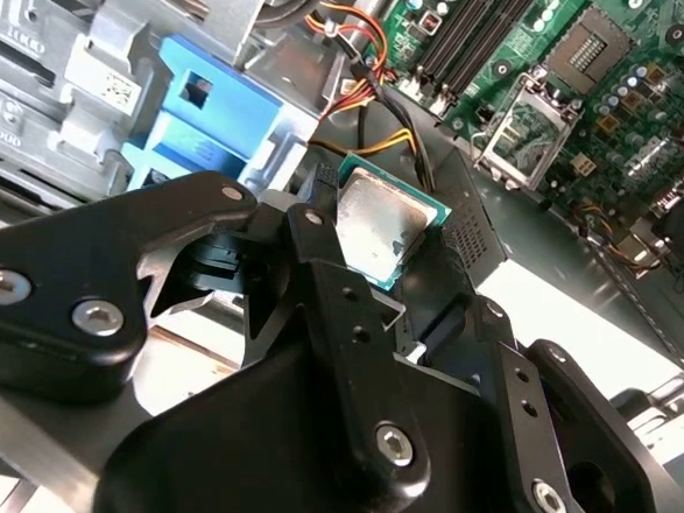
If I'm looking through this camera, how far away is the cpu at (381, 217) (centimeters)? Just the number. 14.8
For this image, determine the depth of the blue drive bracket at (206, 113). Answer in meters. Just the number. 0.169
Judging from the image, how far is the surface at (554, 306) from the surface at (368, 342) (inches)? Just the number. 6.9
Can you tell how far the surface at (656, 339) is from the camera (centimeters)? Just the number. 25.8
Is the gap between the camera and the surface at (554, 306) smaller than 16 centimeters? No
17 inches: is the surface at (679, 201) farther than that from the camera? No
